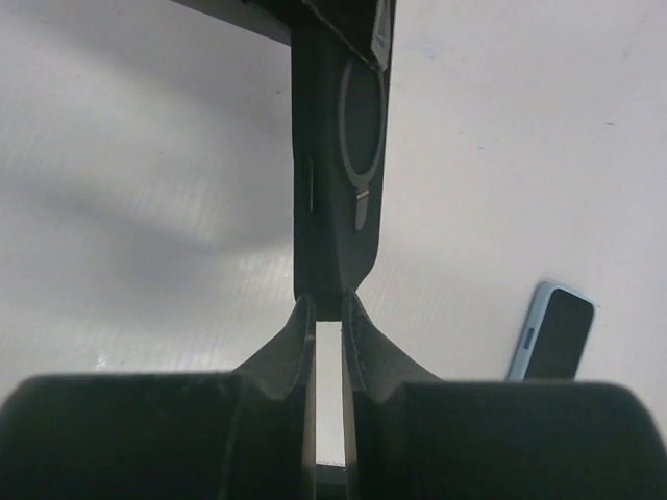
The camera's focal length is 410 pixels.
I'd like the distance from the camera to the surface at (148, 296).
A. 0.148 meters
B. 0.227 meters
B

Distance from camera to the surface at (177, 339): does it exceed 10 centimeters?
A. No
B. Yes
B

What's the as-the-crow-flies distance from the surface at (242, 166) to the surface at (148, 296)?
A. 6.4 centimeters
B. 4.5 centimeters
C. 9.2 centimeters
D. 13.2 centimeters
C

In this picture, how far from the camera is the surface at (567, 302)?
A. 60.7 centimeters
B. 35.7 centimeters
B

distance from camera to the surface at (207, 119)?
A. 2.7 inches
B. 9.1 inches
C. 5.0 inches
B

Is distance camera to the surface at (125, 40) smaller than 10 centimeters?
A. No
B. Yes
A

